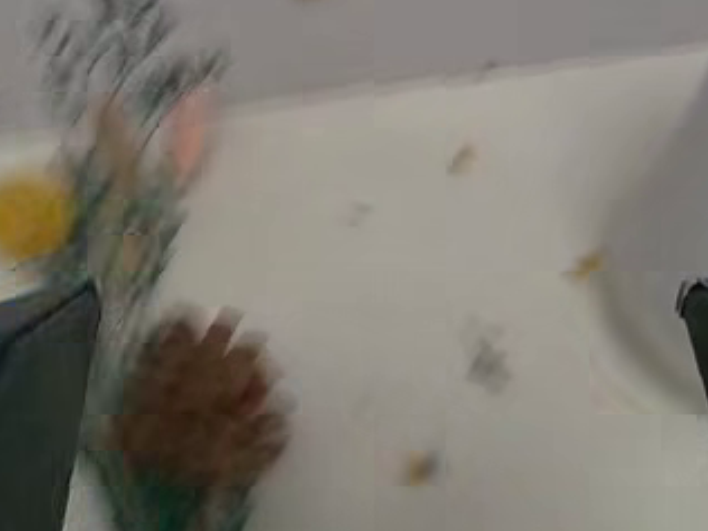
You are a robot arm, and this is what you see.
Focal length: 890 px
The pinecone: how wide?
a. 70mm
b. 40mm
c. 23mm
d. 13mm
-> b
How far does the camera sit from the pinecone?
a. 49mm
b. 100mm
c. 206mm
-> c
